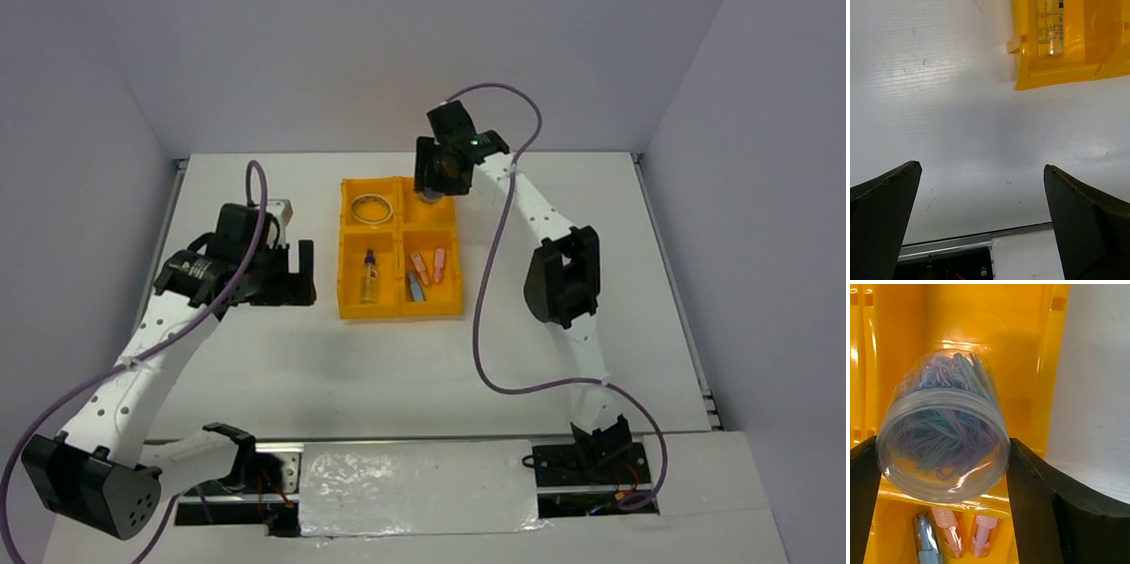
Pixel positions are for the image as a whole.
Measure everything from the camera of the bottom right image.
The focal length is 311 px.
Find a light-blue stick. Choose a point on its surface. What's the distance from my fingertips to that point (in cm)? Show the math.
Where the fingertips would meet: at (943, 444), depth ≈ 14.9 cm
Light-blue stick: at (930, 561), depth ≈ 29.5 cm
Forward = object depth - fingertip depth = 29.5 - 14.9 = 14.6 cm
Right of the fingertips ≈ -1.8 cm
Down from the fingertips ≈ 13.1 cm
Distance = √(forward² + right² + down²) = √(14.6² + (-1.8)² + 13.1²) = 19.7 cm
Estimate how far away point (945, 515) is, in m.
0.28
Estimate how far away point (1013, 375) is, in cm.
25.2
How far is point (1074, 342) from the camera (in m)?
0.24
